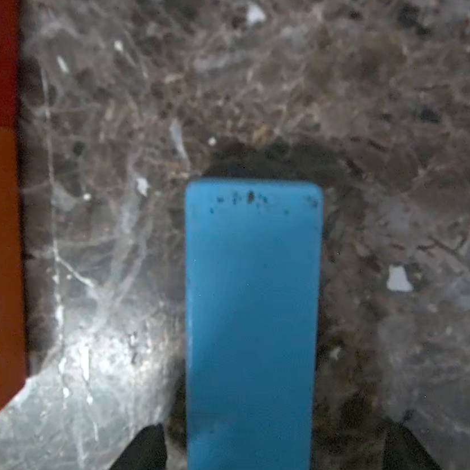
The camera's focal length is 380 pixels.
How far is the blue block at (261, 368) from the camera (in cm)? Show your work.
True size ~ 2.8 cm
Edge pixels: (187, 368), (313, 368)
Size in pixels = 313 - 187 = 126 px
Distance from the camera = focal length * true size / size in pixels = 380 * 2.8 / 126 = 8.4 cm
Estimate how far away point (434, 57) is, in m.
0.088
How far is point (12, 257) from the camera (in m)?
0.088
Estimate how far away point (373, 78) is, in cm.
8.8
